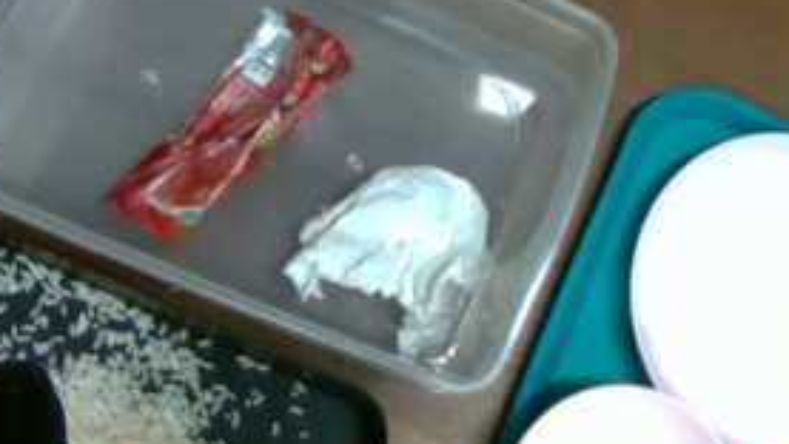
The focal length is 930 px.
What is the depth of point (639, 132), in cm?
53.2
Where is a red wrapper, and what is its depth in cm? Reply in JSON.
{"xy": [291, 61], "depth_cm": 48.0}
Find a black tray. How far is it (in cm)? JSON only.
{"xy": [306, 436], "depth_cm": 46.2}
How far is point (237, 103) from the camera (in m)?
0.487
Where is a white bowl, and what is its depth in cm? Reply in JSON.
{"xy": [784, 266], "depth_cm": 52.9}
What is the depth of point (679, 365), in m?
0.501
